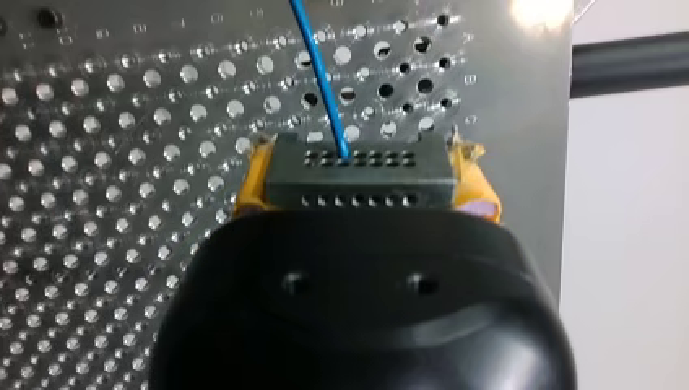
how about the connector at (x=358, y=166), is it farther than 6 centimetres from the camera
yes
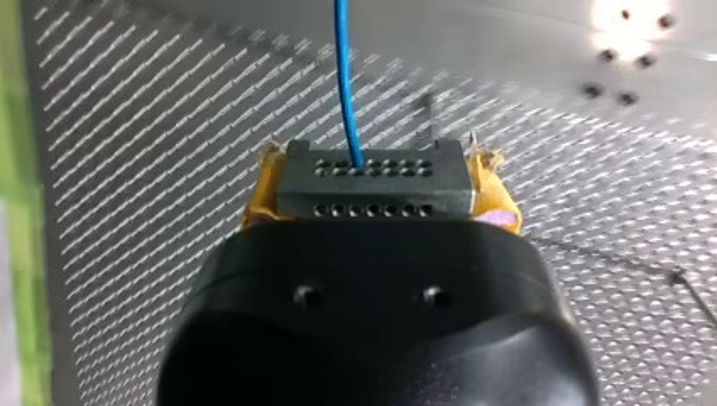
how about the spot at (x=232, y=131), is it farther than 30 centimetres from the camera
yes
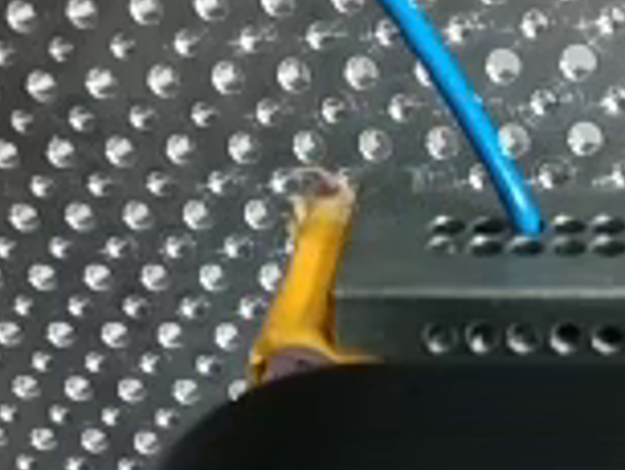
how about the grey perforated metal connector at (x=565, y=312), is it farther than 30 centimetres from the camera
no
